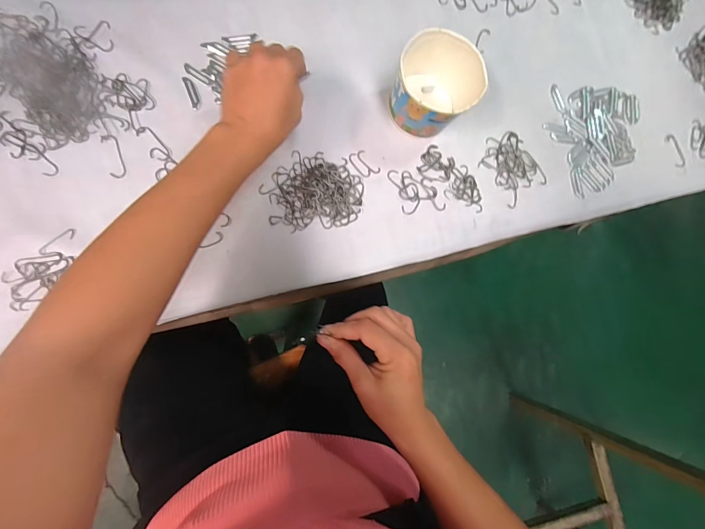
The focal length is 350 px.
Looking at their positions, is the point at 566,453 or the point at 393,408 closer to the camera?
the point at 393,408

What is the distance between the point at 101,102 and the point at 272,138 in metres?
0.219

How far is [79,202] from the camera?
0.354 meters

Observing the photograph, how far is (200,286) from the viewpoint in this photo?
0.361 metres

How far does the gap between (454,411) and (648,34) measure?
3.434 ft

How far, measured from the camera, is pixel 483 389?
119.1 cm

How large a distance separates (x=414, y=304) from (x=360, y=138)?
81.1 cm

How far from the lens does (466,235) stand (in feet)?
1.394

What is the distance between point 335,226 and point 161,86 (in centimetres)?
25.3

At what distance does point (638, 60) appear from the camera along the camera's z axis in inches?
19.38

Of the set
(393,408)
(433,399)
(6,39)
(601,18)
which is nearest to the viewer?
(393,408)

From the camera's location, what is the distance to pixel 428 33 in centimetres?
36.5

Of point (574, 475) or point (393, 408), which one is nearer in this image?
point (393, 408)

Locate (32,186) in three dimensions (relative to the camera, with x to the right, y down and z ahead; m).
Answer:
(-0.335, -0.082, 0.348)

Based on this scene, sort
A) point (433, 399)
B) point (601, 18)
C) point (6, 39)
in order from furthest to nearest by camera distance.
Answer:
point (433, 399), point (601, 18), point (6, 39)

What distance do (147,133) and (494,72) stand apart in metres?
0.429

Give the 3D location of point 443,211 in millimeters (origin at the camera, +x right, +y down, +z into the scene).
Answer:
(109, -64, 423)

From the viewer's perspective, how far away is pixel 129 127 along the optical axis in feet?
1.213

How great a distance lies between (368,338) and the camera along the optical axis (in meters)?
0.301

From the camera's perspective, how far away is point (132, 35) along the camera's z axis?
38.0 cm

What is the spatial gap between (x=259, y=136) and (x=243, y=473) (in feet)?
1.029

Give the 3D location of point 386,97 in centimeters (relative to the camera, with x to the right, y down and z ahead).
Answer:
(4.0, -20.6, 42.7)

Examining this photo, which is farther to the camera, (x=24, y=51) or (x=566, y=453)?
(x=566, y=453)
